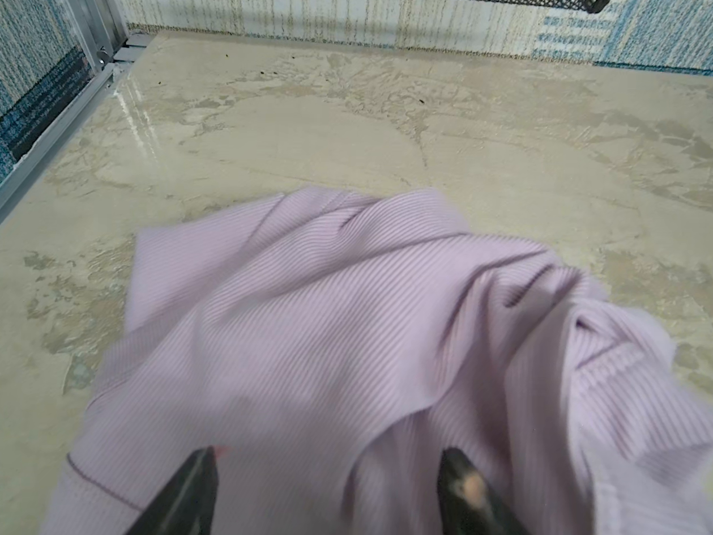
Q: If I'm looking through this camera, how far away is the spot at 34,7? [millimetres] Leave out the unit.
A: 303
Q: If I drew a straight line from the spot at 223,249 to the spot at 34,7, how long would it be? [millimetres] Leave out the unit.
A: 326
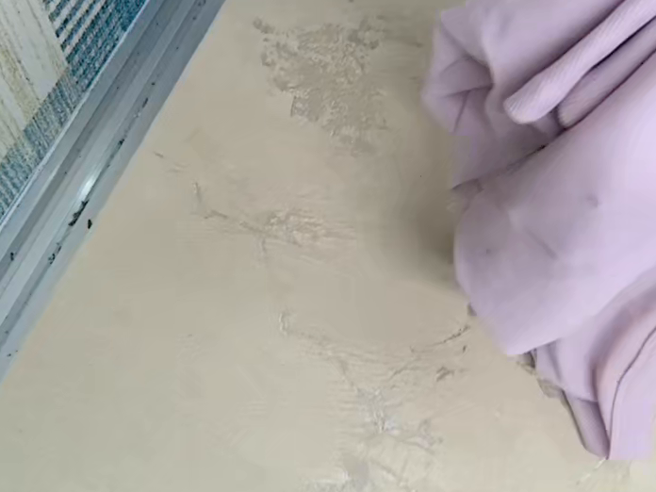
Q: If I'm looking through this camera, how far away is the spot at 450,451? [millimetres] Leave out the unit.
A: 394
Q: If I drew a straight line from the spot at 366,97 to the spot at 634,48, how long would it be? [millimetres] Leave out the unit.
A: 281
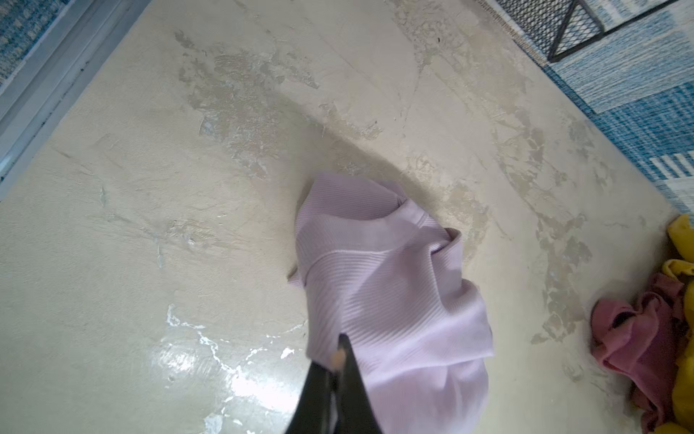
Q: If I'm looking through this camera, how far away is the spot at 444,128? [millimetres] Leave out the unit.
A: 307
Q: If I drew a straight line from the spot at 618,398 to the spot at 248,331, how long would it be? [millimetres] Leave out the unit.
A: 581
